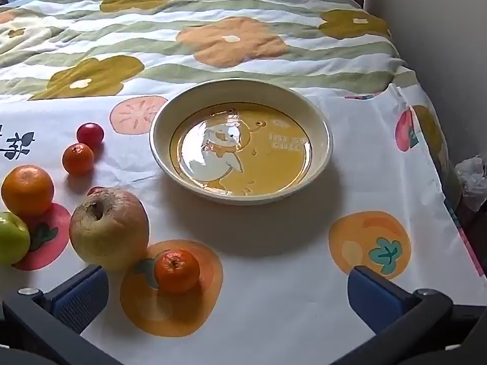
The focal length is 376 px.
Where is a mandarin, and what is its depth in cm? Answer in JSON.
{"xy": [176, 269], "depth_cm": 30.1}
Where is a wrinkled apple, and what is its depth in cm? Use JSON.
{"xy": [110, 227], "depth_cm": 29.0}
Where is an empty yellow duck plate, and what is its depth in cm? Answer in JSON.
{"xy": [165, 158], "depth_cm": 39.2}
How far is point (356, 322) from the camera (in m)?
0.30
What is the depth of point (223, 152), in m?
0.42
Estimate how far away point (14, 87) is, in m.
0.85
